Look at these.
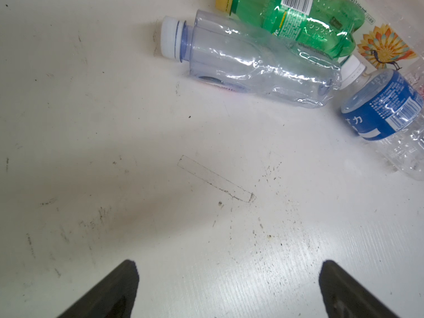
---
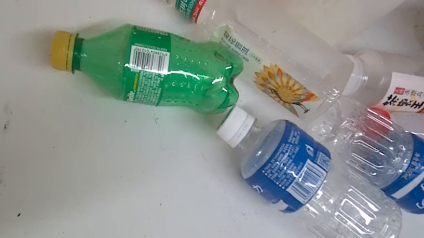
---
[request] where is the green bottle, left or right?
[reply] left
